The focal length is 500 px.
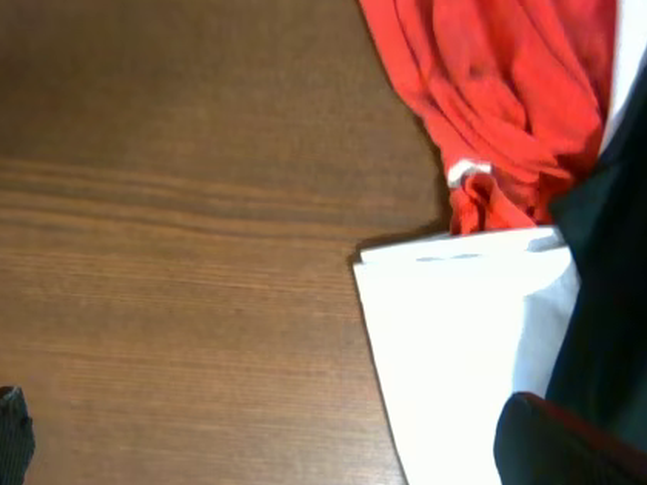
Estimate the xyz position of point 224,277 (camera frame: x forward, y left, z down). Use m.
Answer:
(0.271, 0.055, 0.019)

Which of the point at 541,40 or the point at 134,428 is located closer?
the point at 134,428

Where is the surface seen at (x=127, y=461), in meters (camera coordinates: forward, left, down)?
(0.255, 0.104, 0.116)

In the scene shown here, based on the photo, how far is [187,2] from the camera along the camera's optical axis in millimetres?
284

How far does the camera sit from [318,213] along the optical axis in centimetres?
28.3

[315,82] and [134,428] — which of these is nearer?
[134,428]

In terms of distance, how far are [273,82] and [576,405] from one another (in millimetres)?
236

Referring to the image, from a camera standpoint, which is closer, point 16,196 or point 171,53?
point 16,196

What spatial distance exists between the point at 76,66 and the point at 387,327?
229 mm

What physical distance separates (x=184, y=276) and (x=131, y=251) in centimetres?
3.2

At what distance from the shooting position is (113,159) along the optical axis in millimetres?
268

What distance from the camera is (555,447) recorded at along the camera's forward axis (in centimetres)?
8.3

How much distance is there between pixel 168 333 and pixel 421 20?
0.728 ft

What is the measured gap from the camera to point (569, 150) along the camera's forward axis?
0.931 feet

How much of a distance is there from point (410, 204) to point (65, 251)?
194mm

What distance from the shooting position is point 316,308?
0.278m

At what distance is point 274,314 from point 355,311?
0.044m

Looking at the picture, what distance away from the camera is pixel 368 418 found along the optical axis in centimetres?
27.6

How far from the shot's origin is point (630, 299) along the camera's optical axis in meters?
0.273

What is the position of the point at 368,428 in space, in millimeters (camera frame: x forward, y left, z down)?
(275, -24, 100)

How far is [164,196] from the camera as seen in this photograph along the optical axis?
27.1 cm
